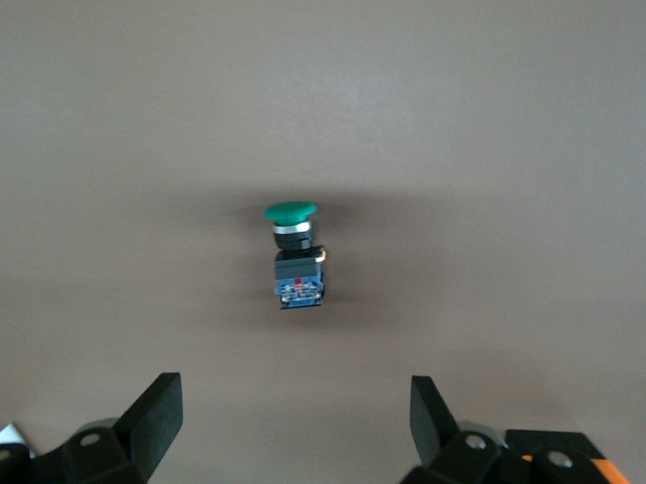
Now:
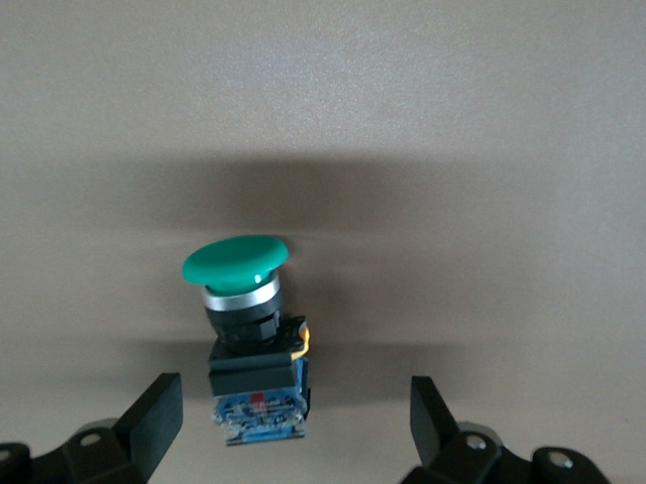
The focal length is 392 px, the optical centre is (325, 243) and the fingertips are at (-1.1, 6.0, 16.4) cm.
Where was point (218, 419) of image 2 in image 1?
[277, 294]
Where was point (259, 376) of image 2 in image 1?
[299, 268]
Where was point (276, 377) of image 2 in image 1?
[307, 269]
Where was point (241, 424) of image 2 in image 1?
[289, 296]
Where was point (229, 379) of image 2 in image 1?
[284, 270]
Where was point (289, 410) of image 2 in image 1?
[313, 289]
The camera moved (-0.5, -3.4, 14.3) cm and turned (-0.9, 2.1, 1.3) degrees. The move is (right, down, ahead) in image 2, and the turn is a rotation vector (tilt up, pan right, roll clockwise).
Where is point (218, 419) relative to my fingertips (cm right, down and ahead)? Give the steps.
Match in image 1: (277, 294)
Lens distortion: small
With the camera's turn undone = (277, 294) rotated by (0.9, -2.1, -1.3) degrees = (264, 289)
Disparity in y = 289 - 419 = -130 px
Pixels from centre = 289 - 243 = 46 px
Depth = (focal length * move down - pixels from centre * move ahead) / disparity = (392 * (-3.4) - 46 * 14.3) / (-130) = (-1332.8 - 657.8) / (-130) = -1990.6 / (-130) = 15.3 cm
Right of the camera = (x - centre x) * depth / focal length = (218 - 325) * 15.3 / 392 = -4.2 cm
Down from the camera = (y - centre y) * depth / focal length = (419 - 243) * 15.3 / 392 = 6.9 cm
Offset = (right, down, depth) - fingertips = (-4.2, 6.9, 15.3) - (-1.1, 6.0, 16.4) = (-3.1, 0.9, -1.1) cm
If I closed now, would that point be between the fingertips? maybe
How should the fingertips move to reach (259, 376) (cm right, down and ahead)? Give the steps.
Match in image 1: (299, 268)
Lens distortion: small
With the camera's turn undone = (299, 268) rotated by (0.9, -2.1, -1.3) degrees = (285, 263)
Disparity in y = 263 - 376 = -113 px
Pixels from centre = 263 - 243 = 20 px
Depth = (focal length * move down - pixels from centre * move ahead) / disparity = (392 * (-3.4) - 20 * 14.3) / (-113) = (-1332.8 - 286) / (-113) = -1618.8 / (-113) = 14.3 cm
Right of the camera = (x - centre x) * depth / focal length = (259 - 325) * 14.3 / 392 = -2.4 cm
Down from the camera = (y - centre y) * depth / focal length = (376 - 243) * 14.3 / 392 = 4.9 cm
Offset = (right, down, depth) - fingertips = (-2.4, 4.9, 14.3) - (-1.1, 6.0, 16.4) = (-1.3, -1.1, -2.1) cm
If I closed now, would that point be between the fingertips? maybe
